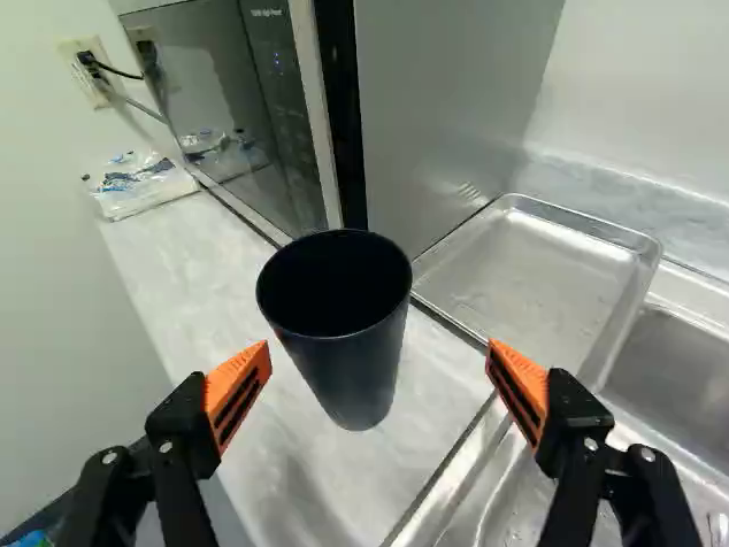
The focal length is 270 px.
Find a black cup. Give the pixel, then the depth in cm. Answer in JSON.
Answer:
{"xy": [352, 355], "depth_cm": 14.2}

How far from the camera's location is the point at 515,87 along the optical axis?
0.340 m

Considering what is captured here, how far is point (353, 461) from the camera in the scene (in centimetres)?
23.3

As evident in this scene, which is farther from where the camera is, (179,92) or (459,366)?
(179,92)

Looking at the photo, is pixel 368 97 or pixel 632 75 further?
pixel 632 75

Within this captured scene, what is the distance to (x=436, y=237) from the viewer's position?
385mm

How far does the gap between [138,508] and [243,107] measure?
30.2 centimetres

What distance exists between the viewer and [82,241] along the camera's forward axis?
0.637 meters

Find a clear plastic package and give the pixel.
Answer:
(139, 183)

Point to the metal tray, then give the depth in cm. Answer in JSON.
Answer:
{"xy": [532, 268], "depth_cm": 38.5}

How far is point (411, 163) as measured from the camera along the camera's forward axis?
26.6cm

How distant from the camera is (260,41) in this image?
19.8 centimetres

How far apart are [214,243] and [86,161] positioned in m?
0.382

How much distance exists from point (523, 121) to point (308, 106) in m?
0.364

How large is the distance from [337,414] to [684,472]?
516 millimetres

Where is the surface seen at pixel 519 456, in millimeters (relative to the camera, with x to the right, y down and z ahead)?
(133, 159, 224)

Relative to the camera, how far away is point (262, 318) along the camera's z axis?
0.355 metres

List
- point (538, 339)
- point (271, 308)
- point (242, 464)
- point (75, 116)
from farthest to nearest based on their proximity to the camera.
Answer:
point (75, 116) > point (538, 339) > point (242, 464) > point (271, 308)

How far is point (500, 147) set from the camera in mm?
392

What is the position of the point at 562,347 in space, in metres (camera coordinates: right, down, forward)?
(0.217, 0.082, 0.287)
